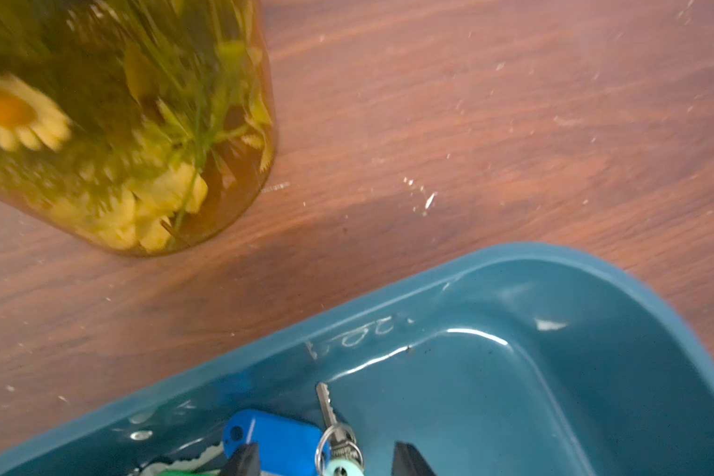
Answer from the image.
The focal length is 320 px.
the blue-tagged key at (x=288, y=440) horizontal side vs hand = left
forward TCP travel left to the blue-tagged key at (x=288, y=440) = 2.8 cm
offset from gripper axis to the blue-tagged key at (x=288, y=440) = 1.3 cm to the left and 3.7 cm down
